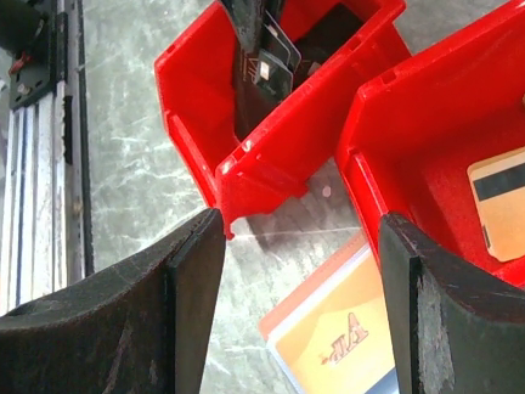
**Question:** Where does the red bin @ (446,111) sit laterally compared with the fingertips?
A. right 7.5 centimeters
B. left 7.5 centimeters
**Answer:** A.

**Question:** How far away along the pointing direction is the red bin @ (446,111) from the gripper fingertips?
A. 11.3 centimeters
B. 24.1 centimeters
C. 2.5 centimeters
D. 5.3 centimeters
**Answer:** A.

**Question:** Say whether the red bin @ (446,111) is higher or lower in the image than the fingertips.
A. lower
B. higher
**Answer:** B.

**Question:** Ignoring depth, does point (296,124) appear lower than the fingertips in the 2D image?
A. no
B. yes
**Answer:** A.

